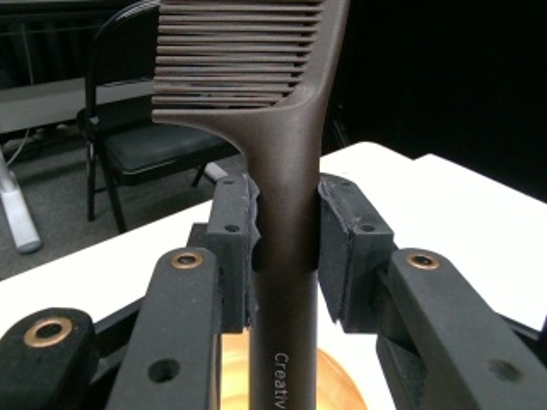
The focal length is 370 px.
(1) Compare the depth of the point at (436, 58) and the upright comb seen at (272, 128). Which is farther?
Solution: point at (436, 58)
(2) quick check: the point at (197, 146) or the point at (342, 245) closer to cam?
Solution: point at (342, 245)
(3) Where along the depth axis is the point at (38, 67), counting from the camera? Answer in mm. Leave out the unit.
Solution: 1432
